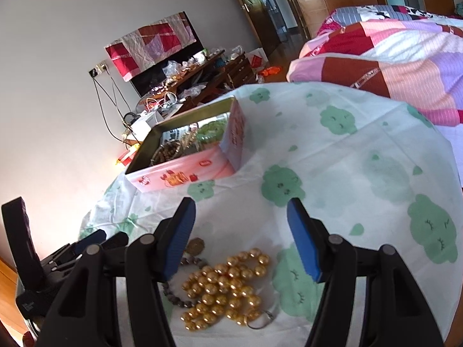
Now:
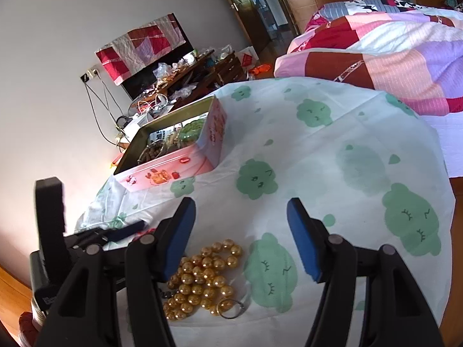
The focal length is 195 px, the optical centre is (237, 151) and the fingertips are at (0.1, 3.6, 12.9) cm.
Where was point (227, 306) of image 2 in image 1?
[254, 316]
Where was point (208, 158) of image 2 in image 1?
[230, 162]
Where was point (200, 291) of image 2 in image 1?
[224, 301]
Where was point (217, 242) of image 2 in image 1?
[243, 251]
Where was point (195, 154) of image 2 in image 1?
[216, 157]
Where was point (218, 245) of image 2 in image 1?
[244, 254]
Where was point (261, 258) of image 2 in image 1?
[290, 268]
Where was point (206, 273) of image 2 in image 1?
[233, 284]
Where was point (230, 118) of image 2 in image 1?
[249, 120]
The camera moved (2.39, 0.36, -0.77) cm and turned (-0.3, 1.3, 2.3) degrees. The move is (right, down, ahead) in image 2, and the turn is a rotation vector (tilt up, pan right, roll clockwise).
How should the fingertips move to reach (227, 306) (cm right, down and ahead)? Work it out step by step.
Match in image 1: (254, 316)
Lens distortion: too large to triangulate
Depth by eye ≈ 11.8 cm
Right of the camera ≈ -0.9 cm
Down from the camera ≈ 12.3 cm
From the fingertips = (right, down, depth) − fingertips = (-0.9, 12.3, 11.8) − (0.1, 3.6, 12.9) = (-1.0, 8.7, -1.1) cm
Between the fingers? no
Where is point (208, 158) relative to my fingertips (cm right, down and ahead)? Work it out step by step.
Match in image 1: (230, 162)
Lens distortion: small
Without the rotation = (230, 162) rotated by (0.3, -1.3, -2.3) degrees = (226, 161)
Disparity in x = 226 − 208 = 18 px
Pixels from centre = 226 − 237 = -11 px
Depth = (focal length × move right − pixels from centre × move ahead) ÷ disparity = (195 × 2.39 − (-11) × (-0.77)) ÷ 18 = (466.05 − 8.47) ÷ 18 = 457.58 ÷ 18 = 25.4 cm
Right of the camera = (x − centre x) × depth ÷ focal length = (208 − 237) × 25.4 ÷ 195 = -3.8 cm
Down from the camera = (y − centre y) × depth ÷ focal length = (158 − 151) × 25.4 ÷ 195 = 0.9 cm
From the fingertips = (right, down, depth) − fingertips = (-3.8, 0.9, 25.4) − (0.1, 3.6, 12.9) = (-3.9, -2.7, 12.5) cm
Between the fingers? no
